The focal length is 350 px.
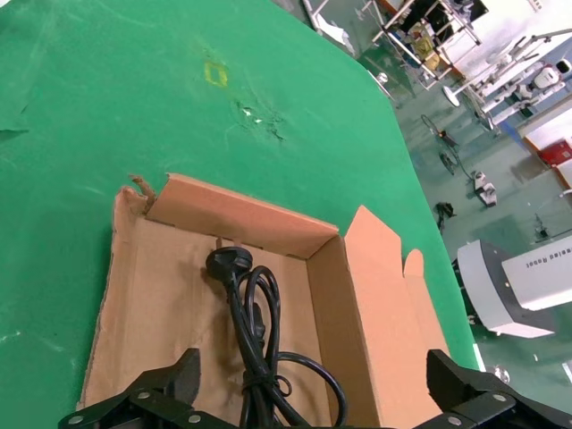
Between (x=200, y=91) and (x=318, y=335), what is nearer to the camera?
(x=318, y=335)

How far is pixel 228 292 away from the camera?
0.872 feet

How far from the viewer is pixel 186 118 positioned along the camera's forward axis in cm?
37.0

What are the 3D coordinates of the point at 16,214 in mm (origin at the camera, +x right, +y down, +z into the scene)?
(-179, -1, 228)

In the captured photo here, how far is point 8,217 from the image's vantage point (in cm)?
22.5

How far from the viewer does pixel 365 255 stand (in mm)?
382

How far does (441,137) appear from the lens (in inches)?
150.61

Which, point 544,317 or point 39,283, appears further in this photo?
point 544,317

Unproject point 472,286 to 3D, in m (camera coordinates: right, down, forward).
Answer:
(1.074, 0.407, 2.025)

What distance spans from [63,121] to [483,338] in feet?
8.378

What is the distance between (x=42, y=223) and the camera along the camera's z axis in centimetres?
23.6

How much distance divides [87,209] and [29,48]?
131 mm

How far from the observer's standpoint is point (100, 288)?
0.786 feet

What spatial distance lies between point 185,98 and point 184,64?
57mm

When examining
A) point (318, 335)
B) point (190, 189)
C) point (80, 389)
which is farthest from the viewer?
point (318, 335)

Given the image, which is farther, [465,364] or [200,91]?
[465,364]

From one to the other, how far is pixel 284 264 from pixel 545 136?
707.8cm

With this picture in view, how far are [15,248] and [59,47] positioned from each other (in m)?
0.198

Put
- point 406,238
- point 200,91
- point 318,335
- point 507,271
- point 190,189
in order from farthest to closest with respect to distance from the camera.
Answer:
point 507,271
point 406,238
point 200,91
point 318,335
point 190,189

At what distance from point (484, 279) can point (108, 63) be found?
7.057ft

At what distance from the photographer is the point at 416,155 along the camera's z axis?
3.125 meters

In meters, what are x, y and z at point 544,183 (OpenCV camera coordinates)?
(4.353, -0.560, 5.871)

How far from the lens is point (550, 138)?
579.4cm
